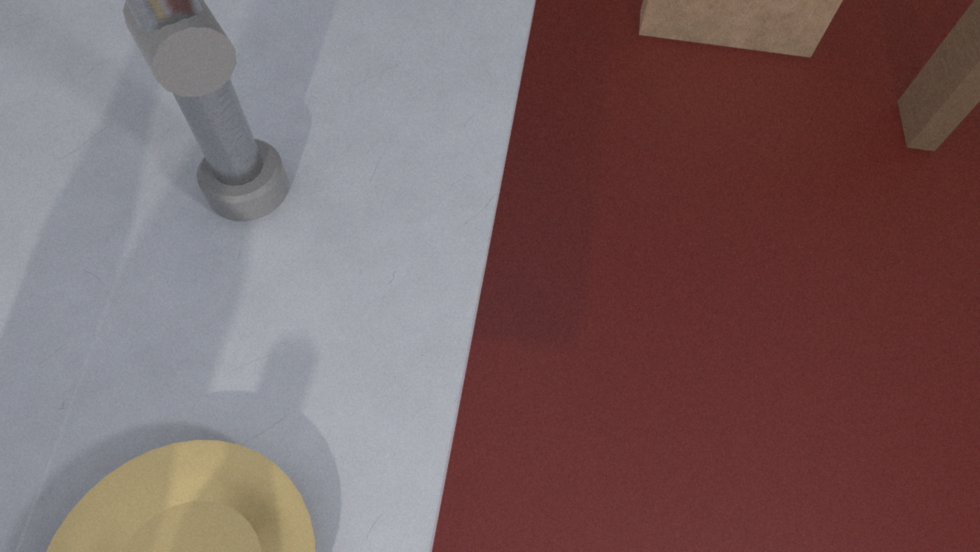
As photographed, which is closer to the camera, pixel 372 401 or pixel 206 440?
pixel 206 440

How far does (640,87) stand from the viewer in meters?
1.846

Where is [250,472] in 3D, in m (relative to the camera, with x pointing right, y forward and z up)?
(-0.169, 0.476, -0.138)

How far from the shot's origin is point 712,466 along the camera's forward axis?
1326 mm

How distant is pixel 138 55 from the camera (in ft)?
2.304

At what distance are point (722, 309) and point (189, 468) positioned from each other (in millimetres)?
1260

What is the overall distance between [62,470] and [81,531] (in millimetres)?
59

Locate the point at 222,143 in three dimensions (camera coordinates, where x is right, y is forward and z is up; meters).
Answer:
(-0.211, 0.533, 0.105)

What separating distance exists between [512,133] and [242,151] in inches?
49.32

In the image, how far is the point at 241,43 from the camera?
0.716m

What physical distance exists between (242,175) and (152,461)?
0.237 m

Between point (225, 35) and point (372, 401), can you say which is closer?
point (225, 35)

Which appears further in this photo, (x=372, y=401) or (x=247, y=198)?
(x=247, y=198)

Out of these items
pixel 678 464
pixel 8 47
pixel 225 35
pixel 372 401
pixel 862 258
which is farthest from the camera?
pixel 862 258

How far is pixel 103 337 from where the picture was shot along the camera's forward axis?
0.541 metres

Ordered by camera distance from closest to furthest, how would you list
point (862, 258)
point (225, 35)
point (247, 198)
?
point (225, 35)
point (247, 198)
point (862, 258)

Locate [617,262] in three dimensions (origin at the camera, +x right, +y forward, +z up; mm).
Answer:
(295, 1558, 31)

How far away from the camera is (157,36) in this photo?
43.6 centimetres

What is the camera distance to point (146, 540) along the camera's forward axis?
462mm

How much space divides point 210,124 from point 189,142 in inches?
5.97

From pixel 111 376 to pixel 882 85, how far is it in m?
2.031

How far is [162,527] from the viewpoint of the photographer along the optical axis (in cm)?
46.7

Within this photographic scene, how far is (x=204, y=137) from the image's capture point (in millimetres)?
528
